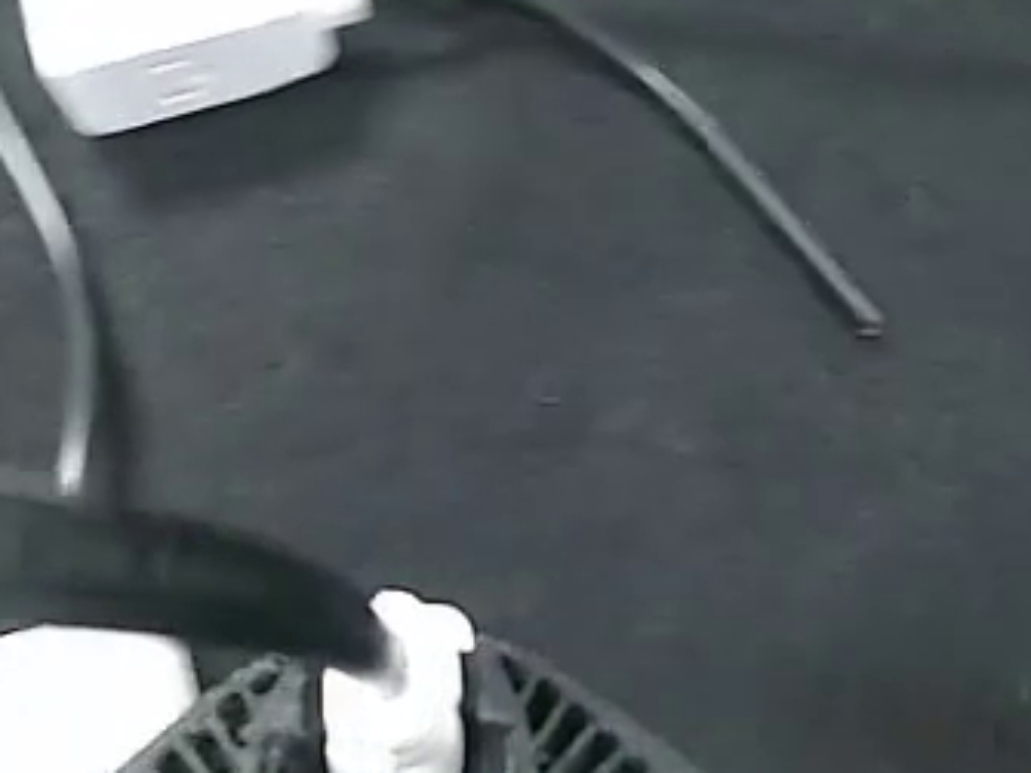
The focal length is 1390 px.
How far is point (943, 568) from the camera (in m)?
0.228
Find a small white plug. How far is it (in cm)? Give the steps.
Pixel: (392, 728)
Edges: (327, 739), (462, 741)
Size in pixels = √((462 − 327)² + (741 − 739)²) = 135 px
True size ≈ 1.2 cm
Distance = focal length × true size / size in pixels = 1390 × 1.2 / 135 = 12.4 cm
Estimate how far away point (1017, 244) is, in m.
0.246
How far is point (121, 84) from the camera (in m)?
0.250
